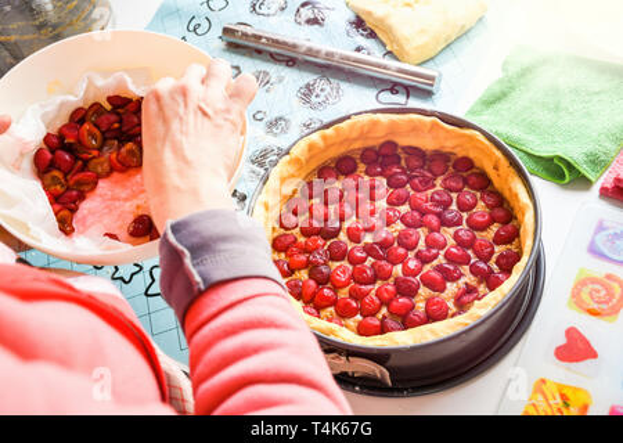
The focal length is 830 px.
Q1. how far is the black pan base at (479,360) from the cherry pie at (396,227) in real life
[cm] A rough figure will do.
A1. 14 cm.

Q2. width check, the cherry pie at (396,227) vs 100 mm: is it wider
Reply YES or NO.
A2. YES.

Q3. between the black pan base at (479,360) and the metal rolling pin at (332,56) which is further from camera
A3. The metal rolling pin.

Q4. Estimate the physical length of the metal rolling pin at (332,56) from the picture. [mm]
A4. 227 mm.

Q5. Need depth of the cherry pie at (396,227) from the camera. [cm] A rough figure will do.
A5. 75 cm.

